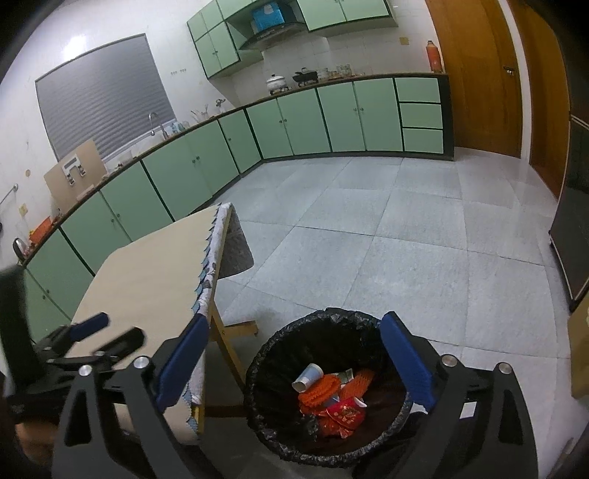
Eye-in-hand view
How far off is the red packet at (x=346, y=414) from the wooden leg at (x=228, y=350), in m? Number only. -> 0.348
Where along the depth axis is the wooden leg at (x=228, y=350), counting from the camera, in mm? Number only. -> 536
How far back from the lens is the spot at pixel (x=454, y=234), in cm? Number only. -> 94.4
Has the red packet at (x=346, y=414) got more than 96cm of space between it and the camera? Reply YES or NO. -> NO
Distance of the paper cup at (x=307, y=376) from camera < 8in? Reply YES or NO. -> NO
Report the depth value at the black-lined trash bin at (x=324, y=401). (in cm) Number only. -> 48.3
